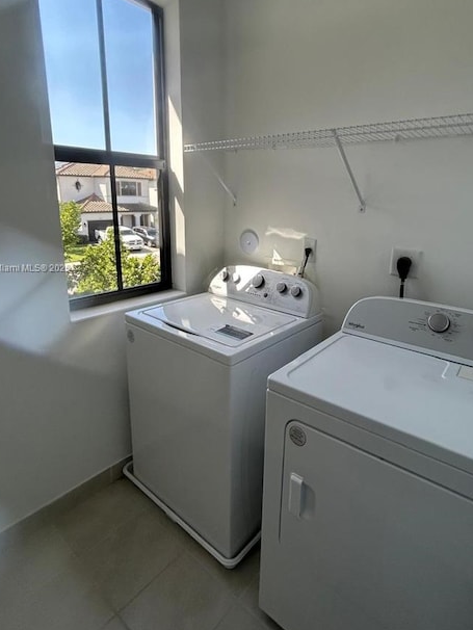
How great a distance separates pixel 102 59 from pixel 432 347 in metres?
1.90

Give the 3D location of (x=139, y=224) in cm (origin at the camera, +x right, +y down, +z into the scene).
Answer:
(-51, -51, 191)

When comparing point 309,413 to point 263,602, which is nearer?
point 309,413

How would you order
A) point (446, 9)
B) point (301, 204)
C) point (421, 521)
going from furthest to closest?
1. point (301, 204)
2. point (446, 9)
3. point (421, 521)

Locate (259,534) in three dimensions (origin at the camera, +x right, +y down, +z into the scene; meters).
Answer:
(0.11, 0.92, 1.66)

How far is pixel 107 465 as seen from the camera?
1.98m

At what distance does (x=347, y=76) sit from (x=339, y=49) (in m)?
0.13

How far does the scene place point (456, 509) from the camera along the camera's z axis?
0.81 meters

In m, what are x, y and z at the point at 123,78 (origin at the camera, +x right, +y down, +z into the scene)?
(-0.56, -1.18, 1.65)

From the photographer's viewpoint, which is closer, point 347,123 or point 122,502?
point 347,123

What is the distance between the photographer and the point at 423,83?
123 centimetres

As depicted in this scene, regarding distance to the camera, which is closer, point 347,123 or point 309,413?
point 309,413

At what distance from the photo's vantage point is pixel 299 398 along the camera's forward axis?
3.35ft

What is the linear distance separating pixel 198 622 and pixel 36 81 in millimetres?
2049

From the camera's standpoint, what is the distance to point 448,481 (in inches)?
31.8

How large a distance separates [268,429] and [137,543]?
0.99 m

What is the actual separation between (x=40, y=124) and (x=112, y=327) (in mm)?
929

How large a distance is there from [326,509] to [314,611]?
1.31 feet

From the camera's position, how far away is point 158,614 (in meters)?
1.45

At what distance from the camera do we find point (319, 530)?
3.56ft

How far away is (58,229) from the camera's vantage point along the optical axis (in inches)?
58.7

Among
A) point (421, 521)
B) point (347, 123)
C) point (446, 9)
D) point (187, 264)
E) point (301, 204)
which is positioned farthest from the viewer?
point (187, 264)

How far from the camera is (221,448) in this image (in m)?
1.40
